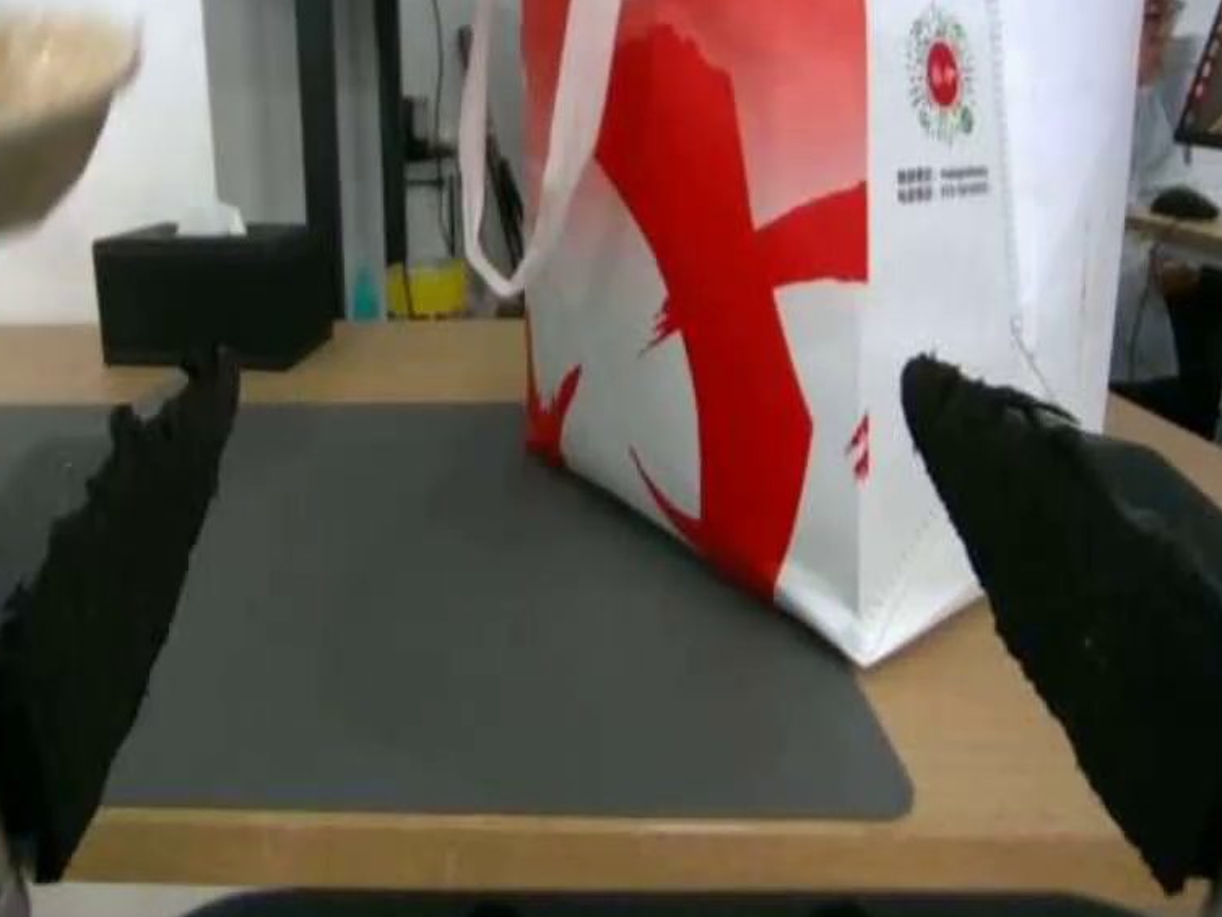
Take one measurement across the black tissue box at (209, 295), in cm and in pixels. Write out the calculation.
Actual size ≈ 22.6 cm
Opposite edges: (97, 294), (331, 298)
Size in pixels = √((331 - 97)² + (298 - 294)²) = 234 px
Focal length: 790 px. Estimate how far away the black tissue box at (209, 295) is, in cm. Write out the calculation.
Distance = focal length × actual size / size in pixels = 790 × 22.6 / 234 = 76.3 cm
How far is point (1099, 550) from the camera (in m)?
0.088
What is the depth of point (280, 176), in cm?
110.2
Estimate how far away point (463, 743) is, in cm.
33.0
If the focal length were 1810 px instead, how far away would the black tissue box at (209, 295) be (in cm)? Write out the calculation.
Distance = focal length × actual size / size in pixels = 1810 × 22.6 / 234 = 174.8 cm
